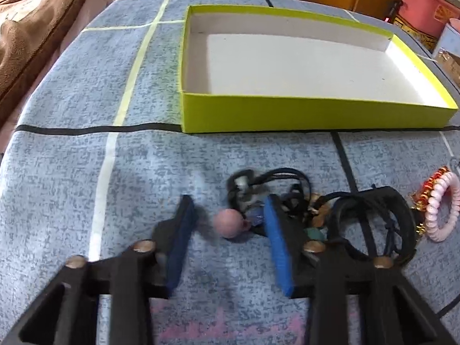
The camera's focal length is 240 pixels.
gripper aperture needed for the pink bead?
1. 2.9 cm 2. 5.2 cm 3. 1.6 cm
3
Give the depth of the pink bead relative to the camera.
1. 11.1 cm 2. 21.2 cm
1
